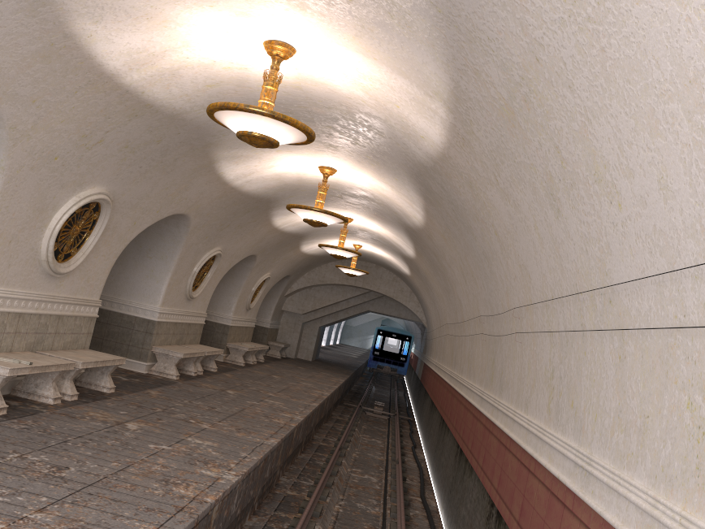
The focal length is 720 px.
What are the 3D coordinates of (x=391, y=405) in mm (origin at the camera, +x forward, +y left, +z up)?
(28467, -1529, -5569)

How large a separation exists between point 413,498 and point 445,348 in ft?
16.0

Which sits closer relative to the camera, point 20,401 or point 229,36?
point 229,36

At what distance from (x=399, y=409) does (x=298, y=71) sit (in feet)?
68.7

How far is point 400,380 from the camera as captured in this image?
45.7 metres

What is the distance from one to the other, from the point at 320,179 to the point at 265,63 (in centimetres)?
533

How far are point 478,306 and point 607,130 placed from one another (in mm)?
6628

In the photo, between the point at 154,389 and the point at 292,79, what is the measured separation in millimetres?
6080

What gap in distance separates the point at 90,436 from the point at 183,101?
3.71m

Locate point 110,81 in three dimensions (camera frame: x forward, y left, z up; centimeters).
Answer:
(698, 233, 176)

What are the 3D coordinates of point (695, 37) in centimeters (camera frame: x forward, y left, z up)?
(239, -113, 75)

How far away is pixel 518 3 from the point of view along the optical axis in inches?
141

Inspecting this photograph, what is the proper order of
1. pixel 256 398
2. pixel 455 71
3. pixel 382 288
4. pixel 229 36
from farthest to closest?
1. pixel 382 288
2. pixel 256 398
3. pixel 229 36
4. pixel 455 71

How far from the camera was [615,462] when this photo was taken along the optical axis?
378cm

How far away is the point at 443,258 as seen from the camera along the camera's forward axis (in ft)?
39.7

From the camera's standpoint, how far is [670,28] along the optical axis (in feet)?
8.25

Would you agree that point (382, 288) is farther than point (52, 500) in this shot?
Yes

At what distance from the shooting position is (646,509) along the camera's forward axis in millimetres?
3176

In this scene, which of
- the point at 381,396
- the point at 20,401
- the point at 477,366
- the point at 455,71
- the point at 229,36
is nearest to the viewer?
the point at 455,71

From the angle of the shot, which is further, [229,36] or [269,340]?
[269,340]

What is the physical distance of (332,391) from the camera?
58.1ft

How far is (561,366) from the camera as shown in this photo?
5188 mm

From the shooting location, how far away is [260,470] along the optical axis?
26.9ft
